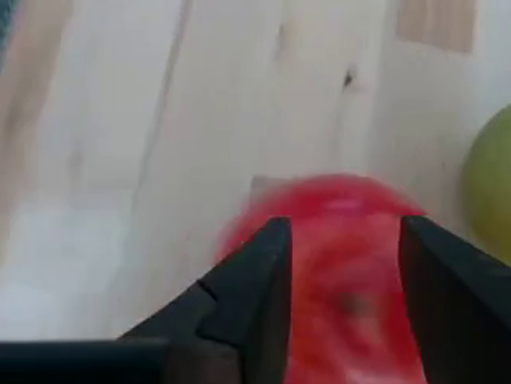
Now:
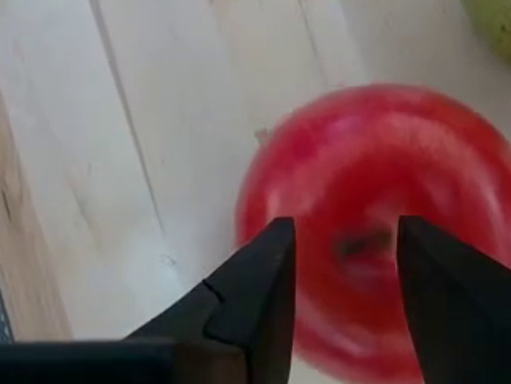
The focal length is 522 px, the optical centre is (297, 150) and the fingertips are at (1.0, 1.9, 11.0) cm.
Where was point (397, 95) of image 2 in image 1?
[396, 208]
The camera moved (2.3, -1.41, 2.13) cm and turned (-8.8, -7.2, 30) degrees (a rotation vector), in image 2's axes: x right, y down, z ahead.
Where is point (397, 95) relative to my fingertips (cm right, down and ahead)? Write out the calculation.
Match in image 1: (396, 208)
Lens distortion: small
With the camera's turn undone = (396, 208) rotated by (8.8, 7.2, -30) degrees = (459, 55)
Shift in x = 459 − 397 = 62 px
Pixels from centre = 459 − 297 = 162 px
Depth = (focal length × move right − pixels from centre × move ahead) / shift = (522 × 2.3 − 162 × 2.13) / 62 = (1200.6 − 345.06) / 62 = 855.54 / 62 = 13.8 cm
Right of the camera = (x − centre x) × depth / focal length = (397 − 297) × 13.8 / 522 = 2.6 cm
Down from the camera = (y − centre y) × depth / focal length = (95 − 150) × 13.8 / 522 = -1.5 cm
Offset = (right, down, depth) − fingertips = (2.6, -1.5, 13.8) − (1.0, 1.9, 11.0) = (1.6, -3.4, 2.8) cm
Is that point where the fingertips would close? no
